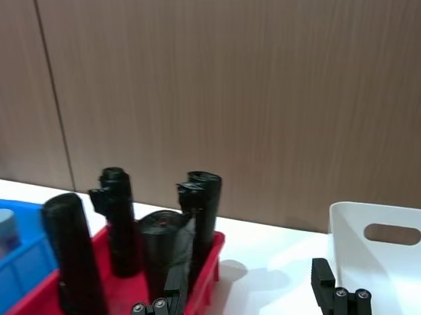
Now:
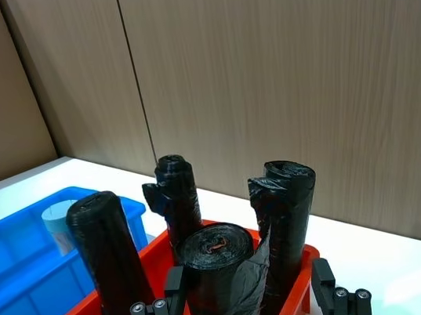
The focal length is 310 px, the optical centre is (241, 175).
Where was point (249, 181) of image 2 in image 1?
[177, 185]
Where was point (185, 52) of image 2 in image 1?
[109, 81]
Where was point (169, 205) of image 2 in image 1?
[110, 206]
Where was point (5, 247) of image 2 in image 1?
out of view
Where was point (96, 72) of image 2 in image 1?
[7, 88]
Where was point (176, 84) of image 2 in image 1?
[99, 107]
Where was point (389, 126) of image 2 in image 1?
[269, 149]
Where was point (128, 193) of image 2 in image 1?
hidden
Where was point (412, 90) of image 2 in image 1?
[282, 125]
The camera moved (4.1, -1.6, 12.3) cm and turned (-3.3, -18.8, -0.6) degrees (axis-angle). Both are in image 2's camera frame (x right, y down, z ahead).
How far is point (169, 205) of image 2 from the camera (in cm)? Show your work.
In image 1: (110, 206)
Lens distortion: small
Without the rotation = (110, 206) rotated by (3.3, 18.8, 0.6) degrees = (219, 185)
Shift in x = 219 - 169 = 50 px
Pixels from centre = 219 - 241 = -22 px
Depth = (focal length * move right - pixels from centre * move ahead) / shift = (310 * 4.1 - (-22) * 12.3) / 50 = (1271 - (-270.6)) / 50 = 1541.6 / 50 = 30.8 cm
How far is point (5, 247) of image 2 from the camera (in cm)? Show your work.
In image 1: out of view, so can't triangulate
Depth by eye ~ 42.5 cm
